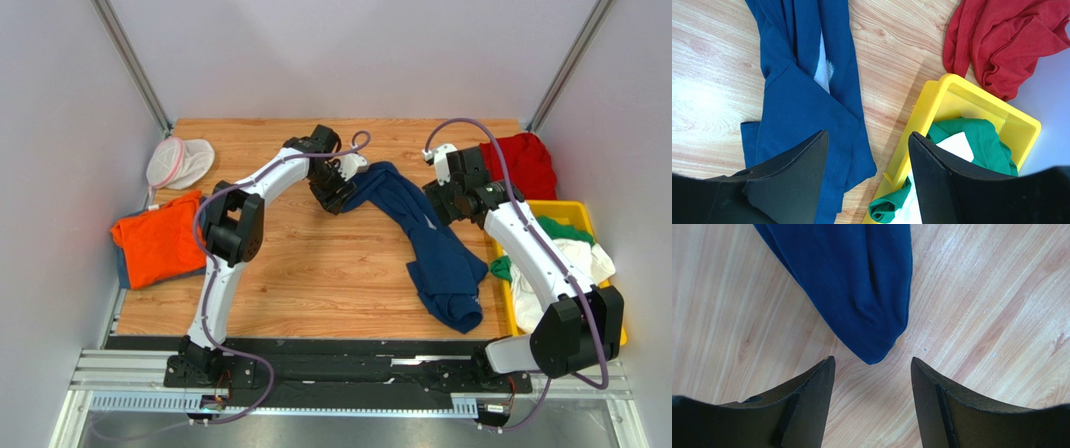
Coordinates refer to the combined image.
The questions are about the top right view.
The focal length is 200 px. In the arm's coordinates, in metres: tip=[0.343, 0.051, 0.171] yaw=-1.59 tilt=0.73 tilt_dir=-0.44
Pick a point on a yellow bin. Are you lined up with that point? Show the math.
Yellow bin: at (933, 100)
Spot straight below the gripper: (836, 104)
Error right in the image ~ 0.129 m
Error up in the image ~ 0.001 m
Image right, in the arm's axes = (cos(yaw), sin(yaw)) = (cos(-1.59), sin(-1.59)) = (-0.019, -1.000)
Image up, in the arm's axes = (-sin(yaw), cos(yaw)) = (1.000, -0.019)
Move = error right * image right + error up * image up = 0.129 * (-0.019, -1.000) + 0.001 * (1.000, -0.019) = (-0.001, -0.129) m
Goal = tip + move = (0.343, 0.051) + (-0.001, -0.129) = (0.342, -0.078) m
Distance to move = sqrt((-0.001)**2 + (-0.129)**2) = 0.129 m
Lined up (within 0.02 m)? 0.129 >= 0.02, so no
